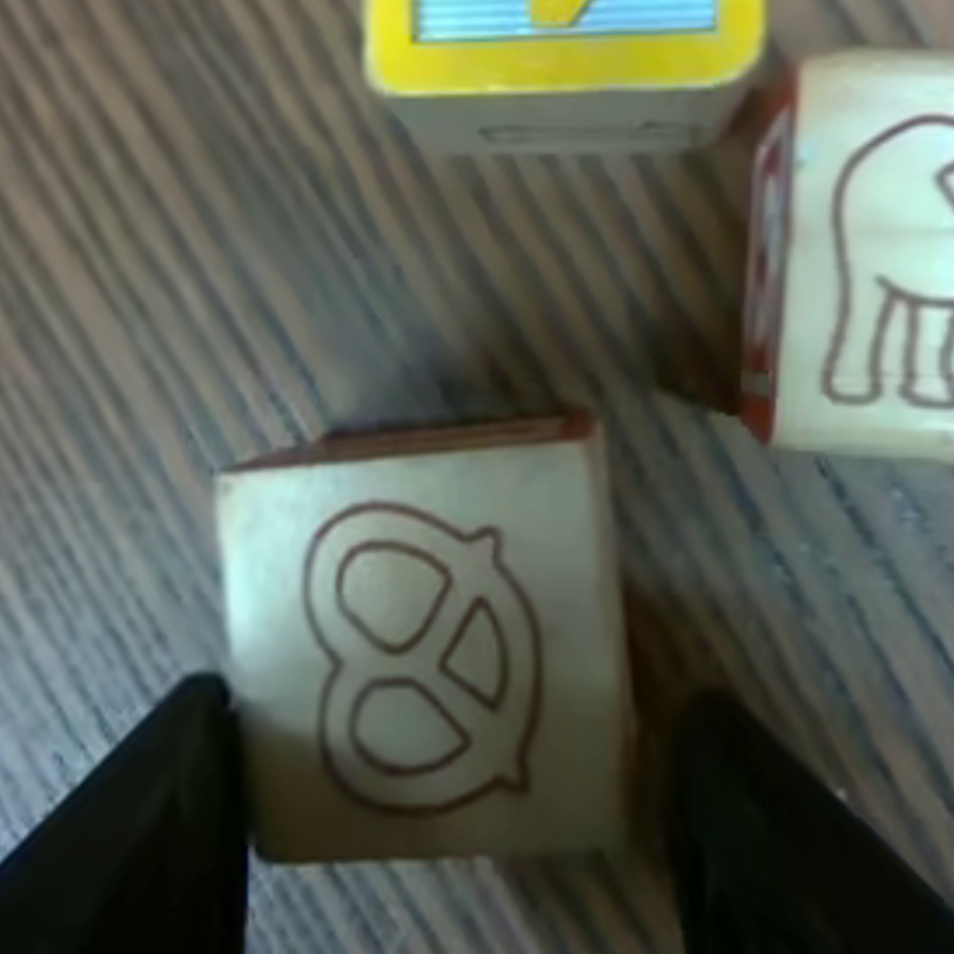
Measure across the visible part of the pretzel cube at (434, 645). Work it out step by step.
True size: about 3.0 cm
Edges: (227, 665), (624, 627)
Apparent size = sqrt((624 - 227)^2 + (665 - 627)^2) = 399 px
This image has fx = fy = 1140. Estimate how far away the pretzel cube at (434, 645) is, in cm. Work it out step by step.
Depth = focal length * true size / apparent size = 1140 * 3.0 / 399 = 8.6 cm
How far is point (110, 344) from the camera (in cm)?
11.9
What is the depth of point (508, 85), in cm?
8.4
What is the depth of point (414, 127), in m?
0.10
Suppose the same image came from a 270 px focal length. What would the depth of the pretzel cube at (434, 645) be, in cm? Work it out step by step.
Depth = focal length * true size / apparent size = 270 * 3.0 / 399 = 2.0 cm
